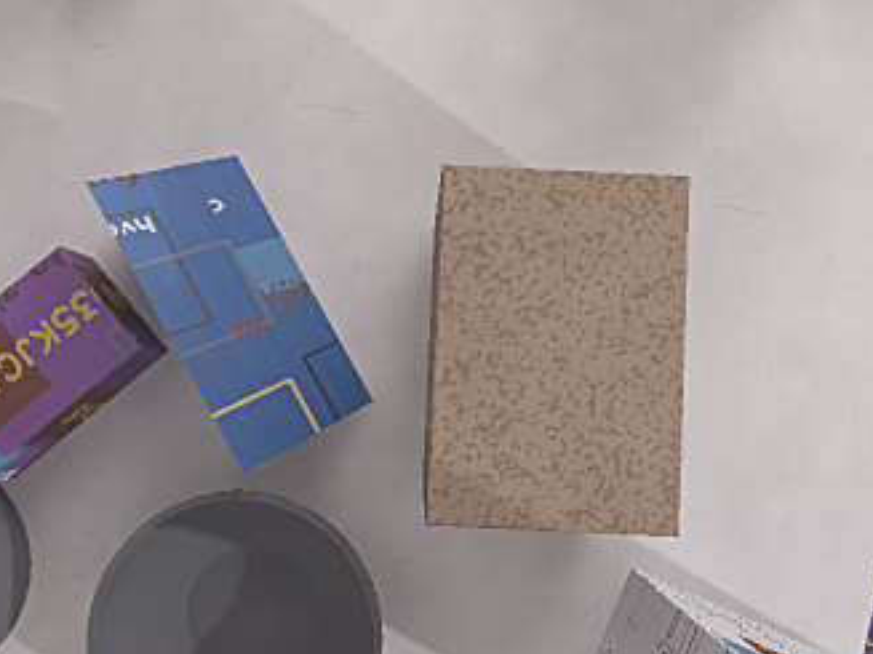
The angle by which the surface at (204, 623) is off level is 0°.
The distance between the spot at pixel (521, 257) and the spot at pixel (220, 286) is 11.3cm.
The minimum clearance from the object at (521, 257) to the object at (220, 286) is 2.0cm.
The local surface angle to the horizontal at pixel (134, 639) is 51°.
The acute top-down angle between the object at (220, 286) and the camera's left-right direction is 61°.
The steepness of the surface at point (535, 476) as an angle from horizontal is 0°.
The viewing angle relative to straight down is 4°.
